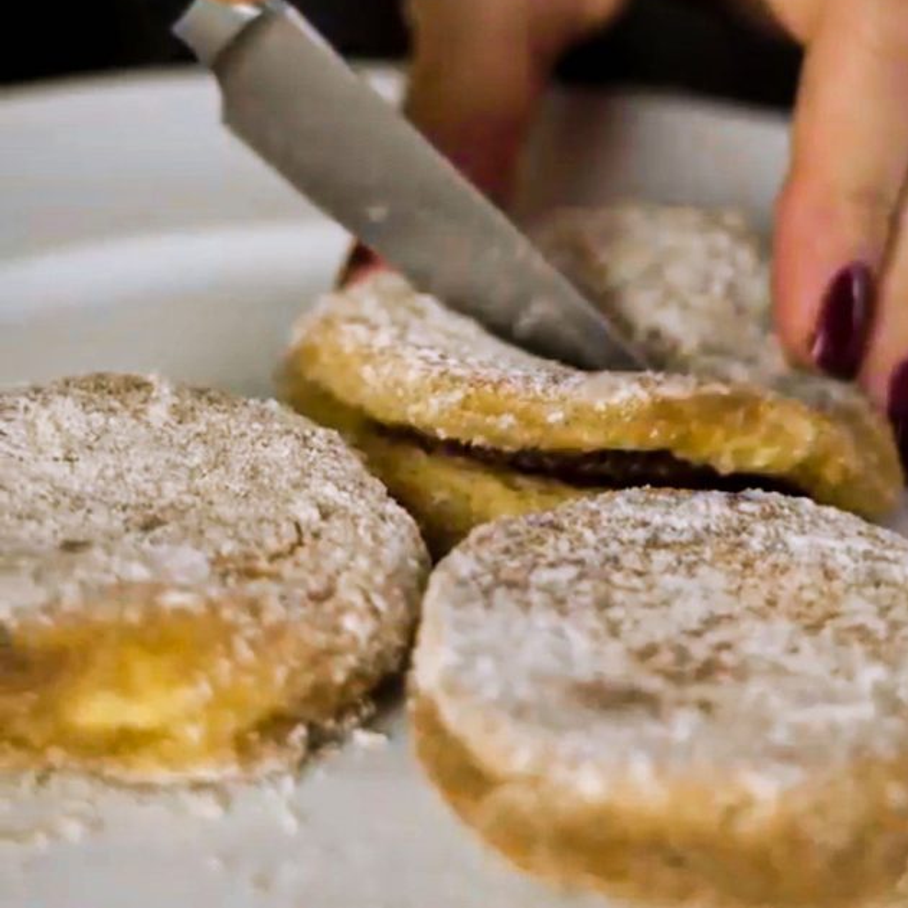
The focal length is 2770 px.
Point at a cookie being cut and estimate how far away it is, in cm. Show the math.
Pixel: (582, 421)
Opposite edges: (284, 382), (885, 421)
Size in the image = √((885 − 284)² + (421 − 382)²) = 602 px
True size ≈ 6.4 cm
Distance = focal length × true size ÷ size in the image = 2770 × 6.4 ÷ 602 = 29.4 cm
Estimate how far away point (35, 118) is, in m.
0.37
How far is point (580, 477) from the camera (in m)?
0.29
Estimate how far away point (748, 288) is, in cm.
32.6
